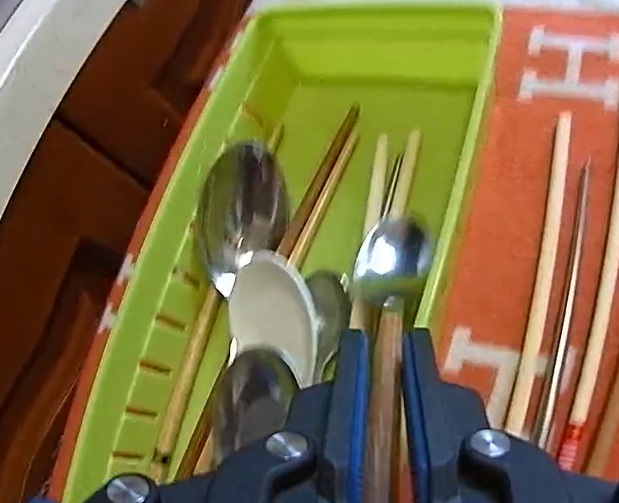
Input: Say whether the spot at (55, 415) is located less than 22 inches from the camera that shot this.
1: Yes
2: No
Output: 1
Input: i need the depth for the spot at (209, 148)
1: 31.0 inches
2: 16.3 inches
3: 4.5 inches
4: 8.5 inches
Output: 4
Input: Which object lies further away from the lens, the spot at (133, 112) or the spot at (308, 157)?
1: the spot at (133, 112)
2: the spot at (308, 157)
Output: 1
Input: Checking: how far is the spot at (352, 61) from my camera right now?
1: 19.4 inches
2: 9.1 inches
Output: 2
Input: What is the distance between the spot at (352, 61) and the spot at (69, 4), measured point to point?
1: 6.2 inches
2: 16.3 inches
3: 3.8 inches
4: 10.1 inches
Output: 1
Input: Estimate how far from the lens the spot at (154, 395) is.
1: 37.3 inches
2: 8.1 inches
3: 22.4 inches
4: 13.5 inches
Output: 2
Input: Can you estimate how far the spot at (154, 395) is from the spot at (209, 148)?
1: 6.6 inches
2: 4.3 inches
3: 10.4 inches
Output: 2
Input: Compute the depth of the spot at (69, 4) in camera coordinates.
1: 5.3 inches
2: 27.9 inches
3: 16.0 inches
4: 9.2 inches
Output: 4
